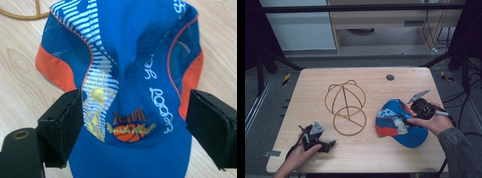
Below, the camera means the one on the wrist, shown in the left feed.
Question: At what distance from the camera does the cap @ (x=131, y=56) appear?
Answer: 4.6in

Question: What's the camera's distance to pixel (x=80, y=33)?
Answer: 5.0in

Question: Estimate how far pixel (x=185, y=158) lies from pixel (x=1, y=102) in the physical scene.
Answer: 9.5in

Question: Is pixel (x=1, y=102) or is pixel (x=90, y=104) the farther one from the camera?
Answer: pixel (x=1, y=102)

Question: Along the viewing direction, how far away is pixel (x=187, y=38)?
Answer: 5.8in

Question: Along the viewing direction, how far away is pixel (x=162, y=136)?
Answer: 6.3in

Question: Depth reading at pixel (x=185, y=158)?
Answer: 7.6in

